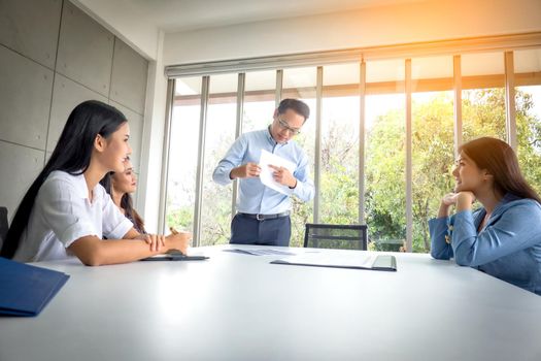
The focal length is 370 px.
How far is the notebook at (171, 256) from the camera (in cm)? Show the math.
Edge pixels: (143, 259), (209, 258)
Physical size: about 22.3 cm
Size in pixels = sqrt((209 - 143)^2 + (259 - 258)^2) = 66 px
Depth = focal length * physical size / size in pixels = 370 * 22.3 / 66 = 125.0 cm
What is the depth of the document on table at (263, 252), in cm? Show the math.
Edge pixels: (224, 251), (295, 253)
Physical size: about 31.8 cm
Size in pixels = sqrt((295 - 224)^2 + (253 - 251)^2) = 71 px
Depth = focal length * physical size / size in pixels = 370 * 31.8 / 71 = 165.7 cm
